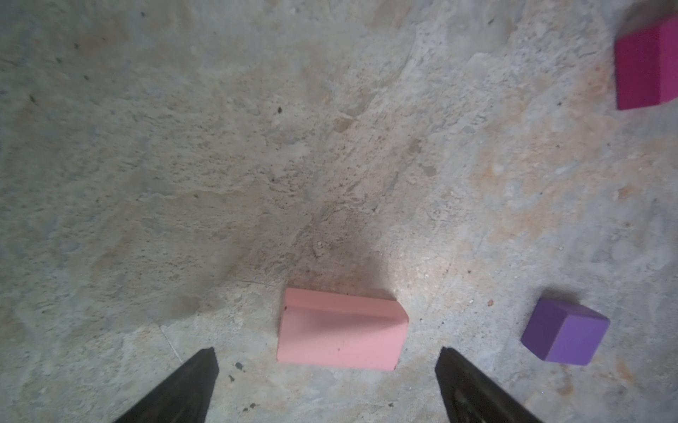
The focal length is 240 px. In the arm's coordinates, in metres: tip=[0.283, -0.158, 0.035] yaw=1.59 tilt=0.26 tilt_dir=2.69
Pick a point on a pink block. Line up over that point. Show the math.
Pink block: at (344, 331)
Spot straight below the gripper: (320, 334)
Gap right in the image ≈ 0.012 m
Gap up in the image ≈ 0.001 m
Image right, in the arm's axes = (cos(yaw), sin(yaw)) = (cos(1.59), sin(1.59)) = (-0.019, 1.000)
Image up, in the arm's axes = (-sin(yaw), cos(yaw)) = (-1.000, -0.019)
Move = gap right × image right + gap up × image up = 0.012 × (-0.019, 1.000) + 0.001 × (-1.000, -0.019) = (-0.001, 0.012) m
New position = tip + move = (0.283, -0.158) + (-0.001, 0.012) = (0.282, -0.146) m
Length of the move = √((-0.001)² + 0.012²) = 0.012 m
Lined up before the move (within 0.02 m)? 0.012 < 0.02, so yes
